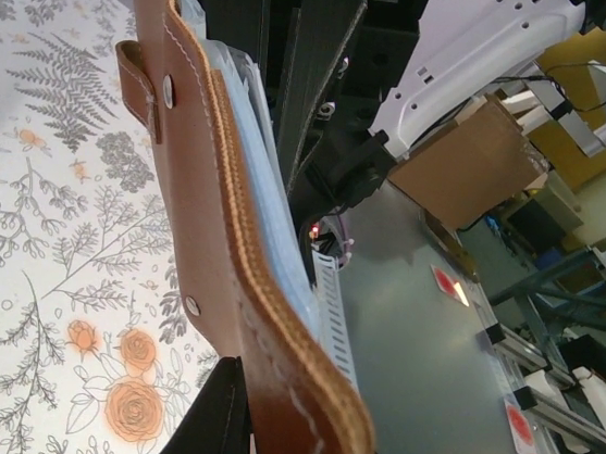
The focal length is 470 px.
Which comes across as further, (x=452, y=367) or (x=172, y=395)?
(x=452, y=367)

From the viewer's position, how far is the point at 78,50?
17.90 inches

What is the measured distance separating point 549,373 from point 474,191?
354 millimetres

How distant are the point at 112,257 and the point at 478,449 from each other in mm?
472

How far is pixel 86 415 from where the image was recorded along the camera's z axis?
0.260m

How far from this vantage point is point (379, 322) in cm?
57.0

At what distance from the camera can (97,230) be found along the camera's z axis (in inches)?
13.44

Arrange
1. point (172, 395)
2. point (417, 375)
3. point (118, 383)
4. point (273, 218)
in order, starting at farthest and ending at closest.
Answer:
point (417, 375) → point (172, 395) → point (118, 383) → point (273, 218)

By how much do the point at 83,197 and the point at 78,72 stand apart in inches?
6.26

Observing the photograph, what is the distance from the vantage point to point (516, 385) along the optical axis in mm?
780

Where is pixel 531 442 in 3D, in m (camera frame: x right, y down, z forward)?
(0.309, 0.294, 0.676)

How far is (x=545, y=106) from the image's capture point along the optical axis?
81.7cm

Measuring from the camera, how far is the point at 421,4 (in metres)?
0.165

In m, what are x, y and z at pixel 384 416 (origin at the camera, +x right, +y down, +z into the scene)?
(0.077, 0.183, 0.468)

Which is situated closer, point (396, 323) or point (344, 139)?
point (344, 139)

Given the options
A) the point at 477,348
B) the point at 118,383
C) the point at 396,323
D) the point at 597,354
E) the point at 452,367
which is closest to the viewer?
the point at 118,383

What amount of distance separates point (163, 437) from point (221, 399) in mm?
250

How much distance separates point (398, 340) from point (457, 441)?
0.400 feet

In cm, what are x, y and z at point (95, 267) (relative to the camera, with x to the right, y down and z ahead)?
(-14.7, 2.9, 32.2)

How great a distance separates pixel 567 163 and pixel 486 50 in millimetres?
6432

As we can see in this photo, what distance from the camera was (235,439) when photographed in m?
0.071

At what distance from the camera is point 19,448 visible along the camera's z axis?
8.88 inches

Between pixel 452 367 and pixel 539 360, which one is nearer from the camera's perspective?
pixel 452 367
